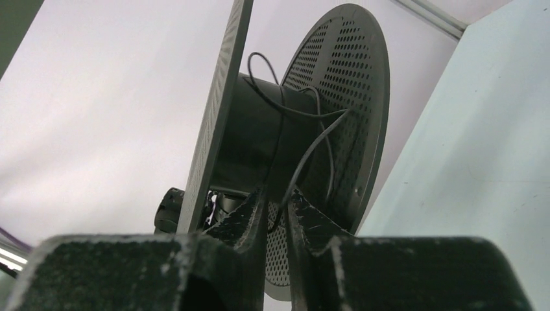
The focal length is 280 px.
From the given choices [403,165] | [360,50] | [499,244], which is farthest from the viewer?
[403,165]

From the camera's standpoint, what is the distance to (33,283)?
1.26 inches

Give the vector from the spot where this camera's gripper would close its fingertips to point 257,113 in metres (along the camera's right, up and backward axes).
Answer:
(-0.011, 0.043, -0.016)

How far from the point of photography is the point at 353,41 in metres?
0.165

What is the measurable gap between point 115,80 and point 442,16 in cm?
85.0

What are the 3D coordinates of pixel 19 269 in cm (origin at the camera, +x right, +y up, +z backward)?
(-58.5, -25.6, -62.9)

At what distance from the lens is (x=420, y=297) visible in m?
0.031

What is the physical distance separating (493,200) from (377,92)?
0.358 meters

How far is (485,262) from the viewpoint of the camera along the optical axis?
3.3 cm

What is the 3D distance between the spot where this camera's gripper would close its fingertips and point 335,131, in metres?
0.049

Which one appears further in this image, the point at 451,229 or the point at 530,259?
the point at 451,229

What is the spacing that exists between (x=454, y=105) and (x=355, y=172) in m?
0.562

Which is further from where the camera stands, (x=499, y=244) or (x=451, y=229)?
(x=451, y=229)

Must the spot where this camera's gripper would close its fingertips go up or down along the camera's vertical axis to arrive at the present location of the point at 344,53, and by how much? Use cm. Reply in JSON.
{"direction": "up", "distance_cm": 8.1}

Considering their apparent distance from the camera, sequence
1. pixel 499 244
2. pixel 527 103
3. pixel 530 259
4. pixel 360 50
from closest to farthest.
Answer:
pixel 360 50
pixel 530 259
pixel 499 244
pixel 527 103

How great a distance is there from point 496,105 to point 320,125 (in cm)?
44.7

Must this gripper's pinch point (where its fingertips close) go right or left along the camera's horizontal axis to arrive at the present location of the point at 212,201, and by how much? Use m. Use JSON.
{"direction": "left", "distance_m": 0.083}

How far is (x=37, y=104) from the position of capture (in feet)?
2.153

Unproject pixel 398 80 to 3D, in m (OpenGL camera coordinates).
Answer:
(0.328, 0.206, -0.750)

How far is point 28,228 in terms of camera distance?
26.18 inches

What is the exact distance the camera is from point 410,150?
65.0 centimetres

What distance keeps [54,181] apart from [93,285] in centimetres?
82.0

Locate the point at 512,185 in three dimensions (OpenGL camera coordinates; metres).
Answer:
(0.307, -0.038, -0.360)

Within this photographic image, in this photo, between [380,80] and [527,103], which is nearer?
[380,80]

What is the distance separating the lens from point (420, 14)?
74.0cm

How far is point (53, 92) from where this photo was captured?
2.162 feet

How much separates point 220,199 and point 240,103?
0.198 m
